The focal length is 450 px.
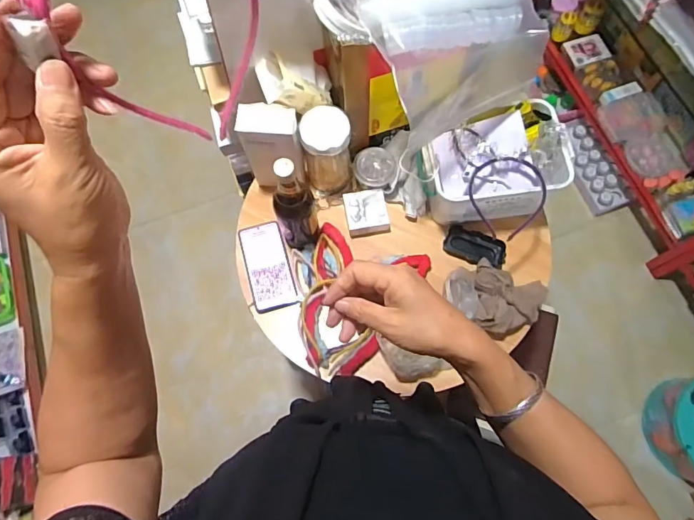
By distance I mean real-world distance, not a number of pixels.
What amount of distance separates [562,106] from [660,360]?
3.037 feet

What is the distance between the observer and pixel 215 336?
1.446 metres

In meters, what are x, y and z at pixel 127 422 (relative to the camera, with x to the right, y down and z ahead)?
(-0.168, 0.125, 0.346)

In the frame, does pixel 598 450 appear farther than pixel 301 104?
No

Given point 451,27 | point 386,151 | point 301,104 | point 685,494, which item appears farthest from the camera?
point 685,494

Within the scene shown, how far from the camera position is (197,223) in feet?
4.825

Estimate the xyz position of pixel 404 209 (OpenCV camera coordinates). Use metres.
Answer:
(0.108, -0.096, 0.849)

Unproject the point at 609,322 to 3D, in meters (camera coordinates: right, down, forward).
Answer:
(0.834, 0.197, 1.417)

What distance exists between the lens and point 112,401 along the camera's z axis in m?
0.330

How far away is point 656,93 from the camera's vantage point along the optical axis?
1.440 m

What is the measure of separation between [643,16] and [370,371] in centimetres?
125.6

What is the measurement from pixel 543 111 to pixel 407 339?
23.12 inches

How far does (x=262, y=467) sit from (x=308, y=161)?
596mm

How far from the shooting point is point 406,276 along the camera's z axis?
37.9cm

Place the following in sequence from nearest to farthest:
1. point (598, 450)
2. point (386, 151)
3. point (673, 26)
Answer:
point (598, 450), point (386, 151), point (673, 26)

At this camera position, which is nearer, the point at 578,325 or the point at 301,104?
the point at 301,104

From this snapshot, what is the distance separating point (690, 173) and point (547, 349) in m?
0.876

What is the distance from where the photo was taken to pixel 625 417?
1.390 meters

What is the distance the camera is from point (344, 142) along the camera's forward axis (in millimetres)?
738

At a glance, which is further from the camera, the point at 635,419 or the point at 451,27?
the point at 635,419

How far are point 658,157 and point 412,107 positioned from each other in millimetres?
1105

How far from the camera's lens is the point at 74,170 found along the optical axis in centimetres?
23.9

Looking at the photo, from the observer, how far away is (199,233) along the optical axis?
4.833 feet
